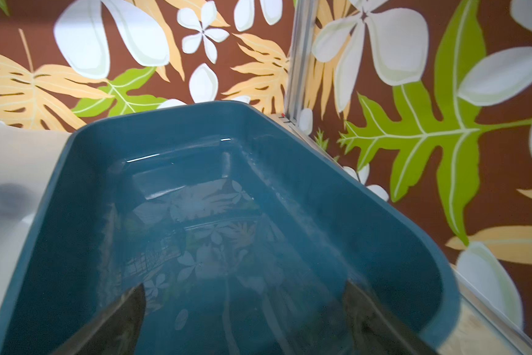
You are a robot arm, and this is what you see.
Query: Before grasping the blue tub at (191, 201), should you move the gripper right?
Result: no
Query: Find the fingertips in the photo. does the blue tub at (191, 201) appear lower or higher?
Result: higher
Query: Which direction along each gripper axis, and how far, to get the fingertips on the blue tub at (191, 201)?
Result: left 6.7 cm; down 5.5 cm; forward 16.4 cm
